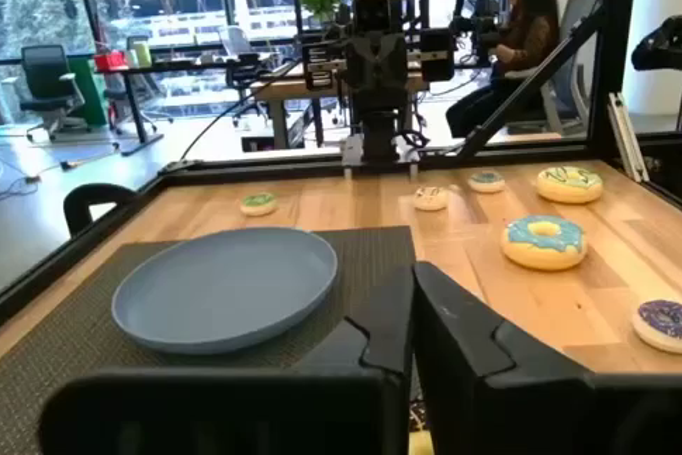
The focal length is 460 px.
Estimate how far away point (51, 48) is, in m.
3.860
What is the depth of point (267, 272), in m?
0.457
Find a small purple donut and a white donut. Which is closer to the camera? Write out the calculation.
Small purple donut: at (668, 316), depth ≈ 34.5 cm
White donut: at (568, 185), depth ≈ 58.8 cm
Comparison: 34.5 < 58.8
Closer: small purple donut
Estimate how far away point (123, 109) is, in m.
4.112
